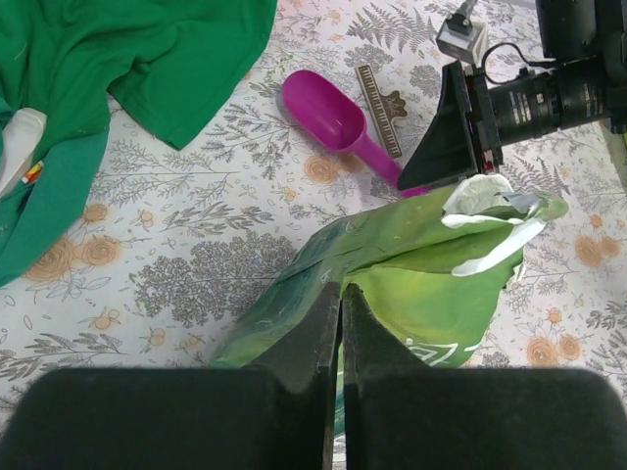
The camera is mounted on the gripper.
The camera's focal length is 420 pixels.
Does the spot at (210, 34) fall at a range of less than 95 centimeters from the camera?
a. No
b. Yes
b
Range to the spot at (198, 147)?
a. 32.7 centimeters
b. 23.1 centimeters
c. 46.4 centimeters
c
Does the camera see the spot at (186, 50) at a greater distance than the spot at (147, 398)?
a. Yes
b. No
a
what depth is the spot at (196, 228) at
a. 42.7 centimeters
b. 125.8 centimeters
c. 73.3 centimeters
a
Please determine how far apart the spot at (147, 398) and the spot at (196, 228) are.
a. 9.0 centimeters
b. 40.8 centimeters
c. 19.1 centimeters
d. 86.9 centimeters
b
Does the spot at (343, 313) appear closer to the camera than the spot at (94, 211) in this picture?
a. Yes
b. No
a
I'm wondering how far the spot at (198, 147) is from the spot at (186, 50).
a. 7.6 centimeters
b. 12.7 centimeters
b
